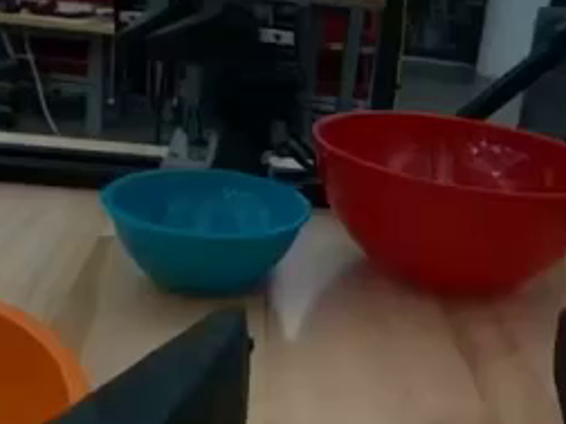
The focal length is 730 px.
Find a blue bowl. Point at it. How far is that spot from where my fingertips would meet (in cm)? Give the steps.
Where the fingertips would meet: pixel (421, 346), depth ≈ 11.0 cm
Blue bowl: pixel (196, 247), depth ≈ 48.3 cm
Forward = object depth − fingertip depth = 48.3 − 11.0 = 37.3 cm
Right of the fingertips ≈ -11.4 cm
Down from the fingertips ≈ 0.0 cm
Straight-line distance = √(forward² + right² + down²) = √(37.3² + (-11.4)² + 0.0²) = 39.0 cm
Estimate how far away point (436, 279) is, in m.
0.556
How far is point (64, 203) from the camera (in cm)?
67.4
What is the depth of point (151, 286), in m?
0.538
